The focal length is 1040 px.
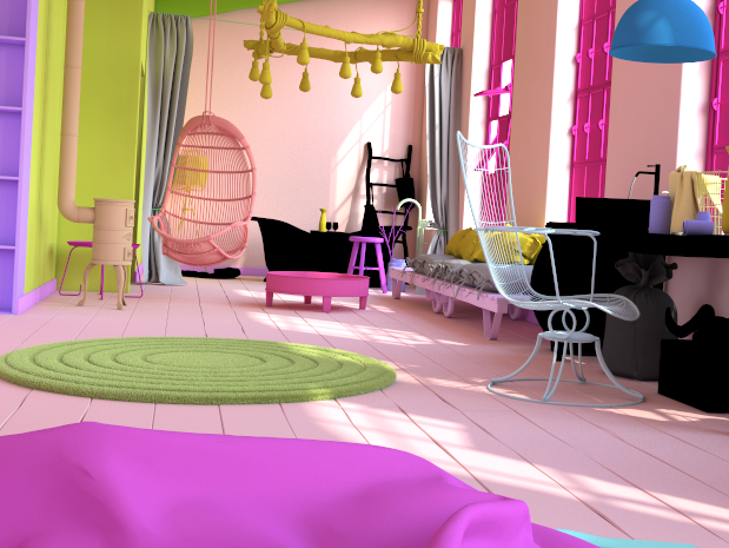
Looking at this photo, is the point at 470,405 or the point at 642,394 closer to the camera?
the point at 470,405

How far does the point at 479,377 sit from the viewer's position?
5428mm

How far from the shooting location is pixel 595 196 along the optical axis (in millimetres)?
8058

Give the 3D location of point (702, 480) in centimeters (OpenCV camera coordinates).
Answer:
(111, 68, 337)

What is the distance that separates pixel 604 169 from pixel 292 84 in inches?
234

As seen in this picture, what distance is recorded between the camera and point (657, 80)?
6.53 metres

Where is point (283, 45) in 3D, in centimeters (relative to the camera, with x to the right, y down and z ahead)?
(-68, -191, 876)

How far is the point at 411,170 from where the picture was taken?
13265mm

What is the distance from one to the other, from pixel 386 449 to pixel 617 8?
20.4 feet

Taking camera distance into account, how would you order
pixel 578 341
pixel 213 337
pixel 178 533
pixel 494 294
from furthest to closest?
pixel 494 294, pixel 213 337, pixel 578 341, pixel 178 533

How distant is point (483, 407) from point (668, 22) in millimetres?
2024

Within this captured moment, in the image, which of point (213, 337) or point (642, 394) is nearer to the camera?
point (642, 394)

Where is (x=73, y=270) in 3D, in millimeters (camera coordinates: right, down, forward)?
(-2566, -36, 9487)

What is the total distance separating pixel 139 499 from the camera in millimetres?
1366

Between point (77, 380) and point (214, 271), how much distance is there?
7618 millimetres

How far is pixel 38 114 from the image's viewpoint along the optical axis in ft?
25.6

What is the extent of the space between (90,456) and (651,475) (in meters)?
2.46

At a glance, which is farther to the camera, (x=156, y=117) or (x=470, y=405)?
(x=156, y=117)

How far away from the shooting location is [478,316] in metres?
9.02

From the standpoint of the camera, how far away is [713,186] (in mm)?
5390

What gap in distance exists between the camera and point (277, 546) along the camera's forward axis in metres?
1.37

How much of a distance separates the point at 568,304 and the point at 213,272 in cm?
783

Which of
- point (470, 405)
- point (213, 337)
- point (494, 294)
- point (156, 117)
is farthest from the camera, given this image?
point (156, 117)
